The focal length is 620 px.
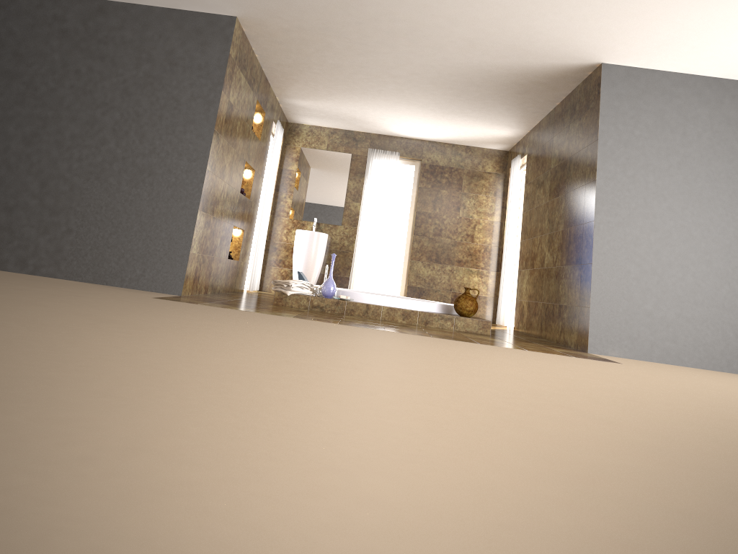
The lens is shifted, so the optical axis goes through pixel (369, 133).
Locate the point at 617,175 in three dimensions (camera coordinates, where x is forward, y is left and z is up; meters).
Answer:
(5.37, -2.14, -0.36)

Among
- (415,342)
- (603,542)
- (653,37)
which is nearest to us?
(603,542)

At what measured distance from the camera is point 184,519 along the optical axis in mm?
740

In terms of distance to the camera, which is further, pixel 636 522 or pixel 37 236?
pixel 37 236

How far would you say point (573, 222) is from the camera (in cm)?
583

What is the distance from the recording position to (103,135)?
544 centimetres

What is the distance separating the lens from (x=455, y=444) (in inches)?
51.3

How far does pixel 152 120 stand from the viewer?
5.48 m

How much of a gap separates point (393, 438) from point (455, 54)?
487 cm

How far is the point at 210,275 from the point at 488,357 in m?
3.35

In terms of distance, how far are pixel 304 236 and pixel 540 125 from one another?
3489 millimetres

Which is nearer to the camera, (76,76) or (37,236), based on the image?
(37,236)

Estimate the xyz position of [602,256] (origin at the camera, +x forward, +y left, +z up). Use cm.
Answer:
(521, -195, -103)

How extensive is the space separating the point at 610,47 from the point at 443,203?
14.3ft

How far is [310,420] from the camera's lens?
1343 mm

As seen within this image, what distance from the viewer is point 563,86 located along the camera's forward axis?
6.35 meters

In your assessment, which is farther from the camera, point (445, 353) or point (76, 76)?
point (76, 76)

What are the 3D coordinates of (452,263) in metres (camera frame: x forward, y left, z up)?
(8.94, -1.21, -1.86)

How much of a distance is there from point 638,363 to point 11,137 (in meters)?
5.46

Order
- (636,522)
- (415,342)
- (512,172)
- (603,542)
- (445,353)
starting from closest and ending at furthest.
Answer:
1. (603,542)
2. (636,522)
3. (445,353)
4. (415,342)
5. (512,172)

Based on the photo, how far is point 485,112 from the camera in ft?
24.9

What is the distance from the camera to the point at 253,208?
7.61m

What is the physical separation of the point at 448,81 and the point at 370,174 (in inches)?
115
